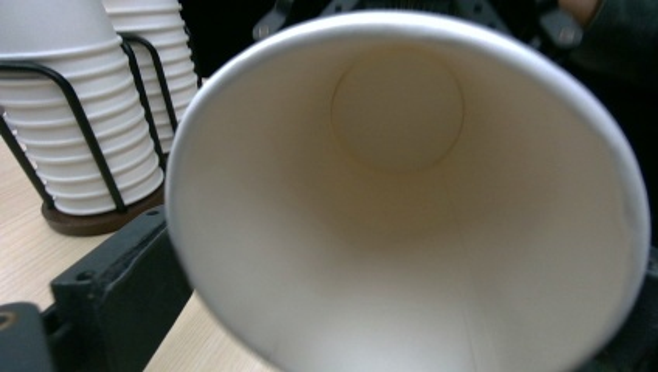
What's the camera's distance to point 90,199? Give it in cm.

Somewhere near 26.0 cm.

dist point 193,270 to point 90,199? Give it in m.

0.250 m or so.

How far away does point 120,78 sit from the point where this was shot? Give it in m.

0.247 m, roughly.

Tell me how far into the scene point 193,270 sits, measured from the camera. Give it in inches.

Maybe 2.6 in.

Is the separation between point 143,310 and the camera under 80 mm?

yes

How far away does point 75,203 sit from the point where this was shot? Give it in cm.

That's 26.2 cm.

